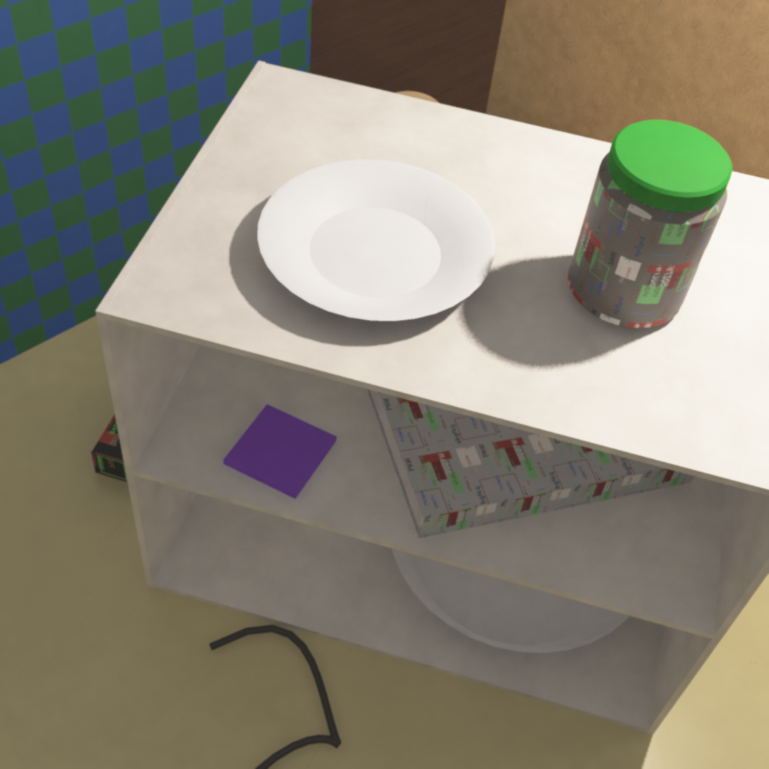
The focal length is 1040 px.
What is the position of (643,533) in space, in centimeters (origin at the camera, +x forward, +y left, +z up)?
(79.5, -19.7, -11.3)

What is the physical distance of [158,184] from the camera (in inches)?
59.74

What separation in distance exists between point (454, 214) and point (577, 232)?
92 millimetres

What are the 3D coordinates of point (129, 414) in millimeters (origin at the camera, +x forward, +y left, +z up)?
(756, 184, -21)

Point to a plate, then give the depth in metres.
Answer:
(376, 240), 0.721 metres

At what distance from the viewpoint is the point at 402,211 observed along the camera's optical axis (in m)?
0.742

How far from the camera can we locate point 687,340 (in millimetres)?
689

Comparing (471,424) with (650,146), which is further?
(471,424)

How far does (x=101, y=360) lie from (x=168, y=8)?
516 millimetres

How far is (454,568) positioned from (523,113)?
0.692 metres

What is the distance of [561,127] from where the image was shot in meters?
1.346

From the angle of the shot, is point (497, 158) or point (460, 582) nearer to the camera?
point (497, 158)

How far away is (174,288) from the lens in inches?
26.82

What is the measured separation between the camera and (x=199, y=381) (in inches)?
33.70

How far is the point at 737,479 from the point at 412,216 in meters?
0.285

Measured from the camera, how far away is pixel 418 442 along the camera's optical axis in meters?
0.797

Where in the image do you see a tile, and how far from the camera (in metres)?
(280, 451), 0.810 metres

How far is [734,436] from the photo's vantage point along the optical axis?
63.9 centimetres

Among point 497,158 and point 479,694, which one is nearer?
point 497,158
